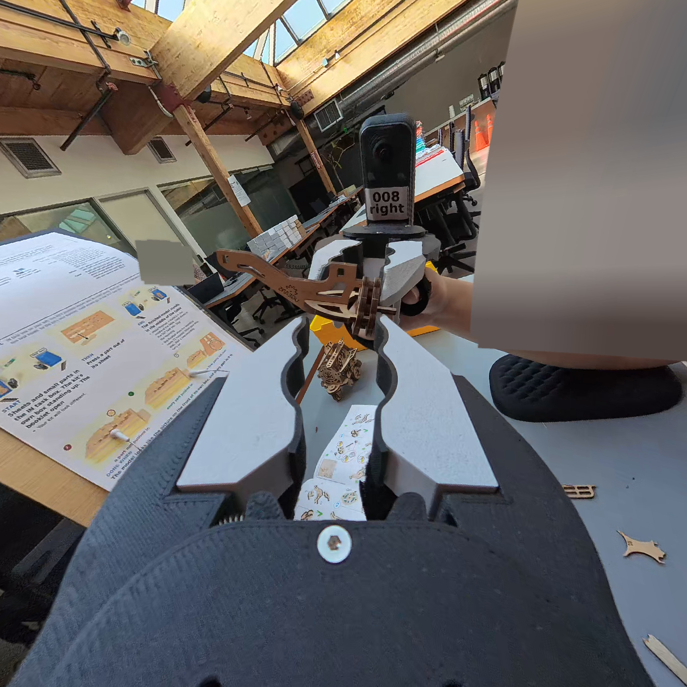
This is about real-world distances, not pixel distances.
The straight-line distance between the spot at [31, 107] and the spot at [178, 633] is 587 centimeters.
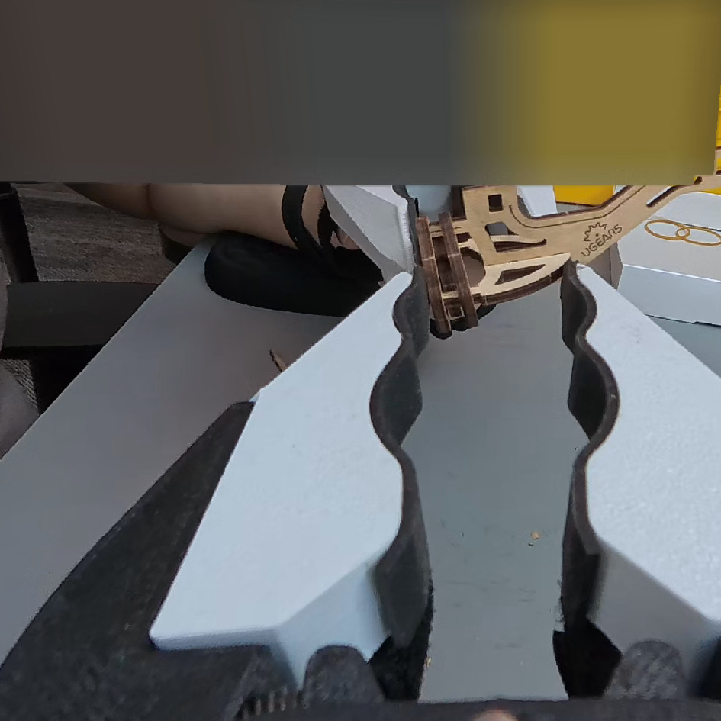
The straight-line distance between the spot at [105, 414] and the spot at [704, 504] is 28 centimeters.
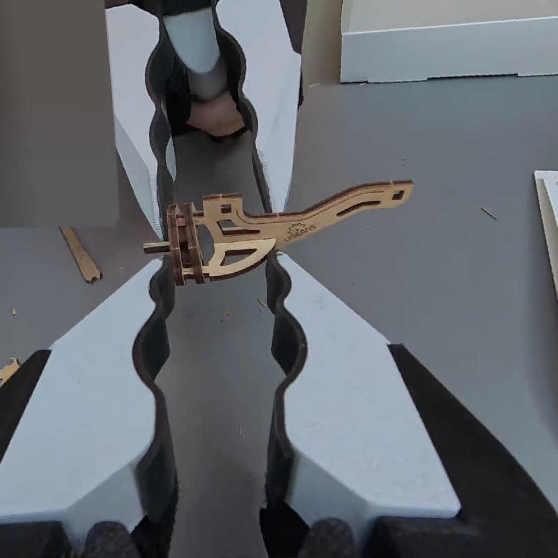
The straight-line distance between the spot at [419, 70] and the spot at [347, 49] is 5 centimeters.
